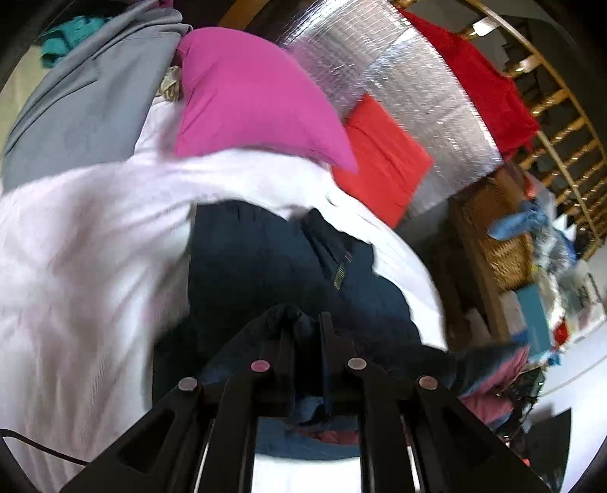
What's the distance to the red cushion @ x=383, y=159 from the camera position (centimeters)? 70.5 cm
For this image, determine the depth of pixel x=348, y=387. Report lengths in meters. 0.069 m
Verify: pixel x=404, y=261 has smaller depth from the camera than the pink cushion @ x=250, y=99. no
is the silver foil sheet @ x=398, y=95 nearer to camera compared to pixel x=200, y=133 no
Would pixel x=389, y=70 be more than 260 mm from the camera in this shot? yes
